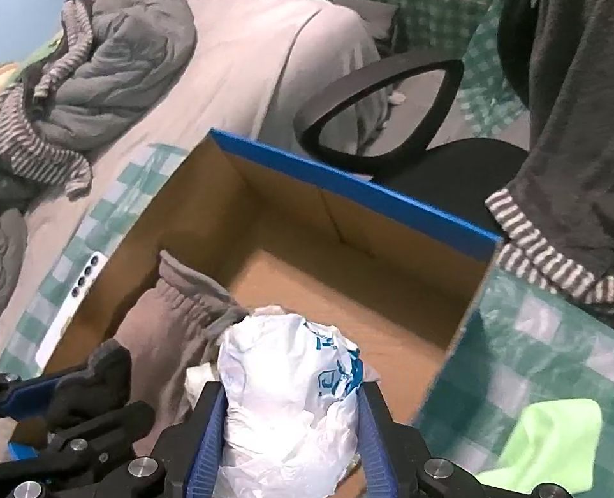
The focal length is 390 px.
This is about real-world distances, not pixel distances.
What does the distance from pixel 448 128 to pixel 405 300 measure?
1.13 m

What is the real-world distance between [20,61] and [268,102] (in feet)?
4.86

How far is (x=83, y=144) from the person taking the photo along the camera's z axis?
0.93 metres

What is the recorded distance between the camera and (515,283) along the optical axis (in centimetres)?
27.9

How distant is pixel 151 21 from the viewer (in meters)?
0.94

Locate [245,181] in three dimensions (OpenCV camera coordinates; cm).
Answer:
(-5.3, -6.0, 33.9)

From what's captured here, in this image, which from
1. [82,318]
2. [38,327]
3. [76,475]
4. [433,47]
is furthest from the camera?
[433,47]

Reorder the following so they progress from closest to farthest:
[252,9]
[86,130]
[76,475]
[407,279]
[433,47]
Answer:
[76,475] → [407,279] → [86,130] → [252,9] → [433,47]

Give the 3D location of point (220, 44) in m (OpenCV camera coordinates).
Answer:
(-0.246, -0.614, 1.037)

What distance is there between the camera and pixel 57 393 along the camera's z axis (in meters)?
0.14

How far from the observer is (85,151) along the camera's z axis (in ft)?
3.15

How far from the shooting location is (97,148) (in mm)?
971

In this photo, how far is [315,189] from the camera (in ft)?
0.88

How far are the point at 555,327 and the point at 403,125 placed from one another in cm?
116.3

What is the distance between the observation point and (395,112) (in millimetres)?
1337

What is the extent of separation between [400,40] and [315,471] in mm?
1559

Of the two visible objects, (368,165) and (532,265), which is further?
(368,165)

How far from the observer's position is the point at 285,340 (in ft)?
0.38

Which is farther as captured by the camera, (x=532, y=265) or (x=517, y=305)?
(x=532, y=265)

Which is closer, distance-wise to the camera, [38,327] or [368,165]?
[38,327]

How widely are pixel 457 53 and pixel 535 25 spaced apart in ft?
3.24

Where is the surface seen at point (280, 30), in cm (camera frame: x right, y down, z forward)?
(-6.6, -61.2, 97.8)

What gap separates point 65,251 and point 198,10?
117.7 centimetres
